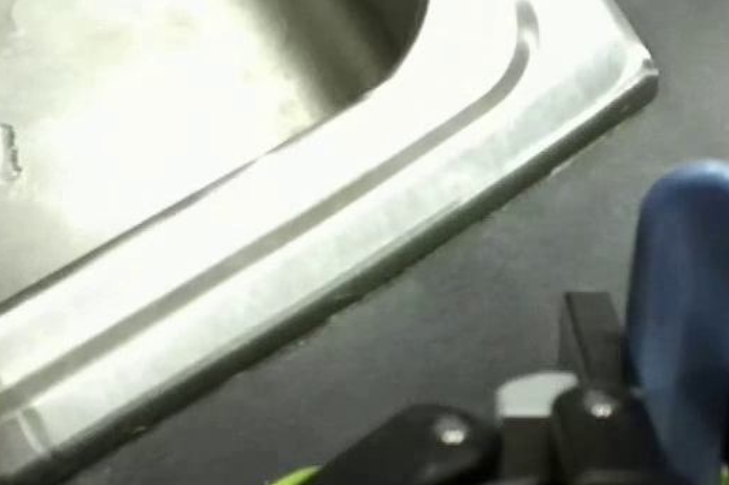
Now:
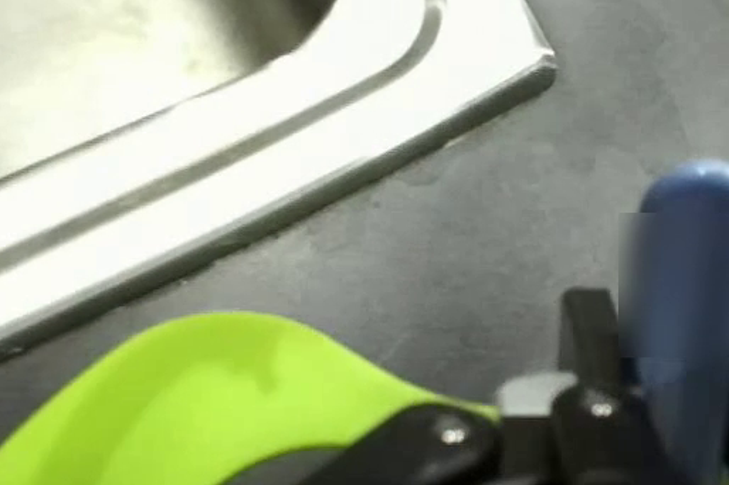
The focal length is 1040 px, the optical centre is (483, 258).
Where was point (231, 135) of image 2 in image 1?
[332, 182]
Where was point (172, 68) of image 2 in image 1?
[231, 76]
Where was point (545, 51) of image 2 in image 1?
[644, 60]
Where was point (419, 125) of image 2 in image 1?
[523, 155]
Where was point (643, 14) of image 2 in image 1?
out of view
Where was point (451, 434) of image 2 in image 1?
on the gripper
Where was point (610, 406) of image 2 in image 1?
on the gripper
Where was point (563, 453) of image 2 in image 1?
on the gripper
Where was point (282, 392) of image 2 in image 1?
out of view
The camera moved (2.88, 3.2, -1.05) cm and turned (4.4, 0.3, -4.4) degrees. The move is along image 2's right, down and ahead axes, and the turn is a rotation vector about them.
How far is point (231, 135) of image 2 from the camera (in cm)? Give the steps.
Same point in image 1: (332, 182)
Lens distortion: small
Corrected for the turn = (332, 182) rotated by (-4.4, -0.3, 4.4) degrees = (330, 250)
Shift in y = 250 - 135 = 115 px
Pixels from centre = 250 - 258 = -8 px
Depth = (focal length * move down - pixels from centre * move ahead) / shift = (1040 * 3.2 - (-8) * (-1.05)) / 115 = (3328 - 8.4) / 115 = 3319.6 / 115 = 28.9 cm
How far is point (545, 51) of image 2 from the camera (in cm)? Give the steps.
Same point in image 1: (644, 60)
Lens distortion: small
Corrected for the turn = (644, 60) rotated by (-4.4, -0.3, 4.4) degrees = (648, 154)
Shift in x = 648 - 545 = 103 px
Pixels from centre = 648 - 483 = 165 px
Depth = (focal length * move right - pixels from centre * move ahead) / shift = (1040 * 2.88 - 165 * (-1.05)) / 103 = (2995.2 - (-173.25)) / 103 = 3168.45 / 103 = 30.8 cm
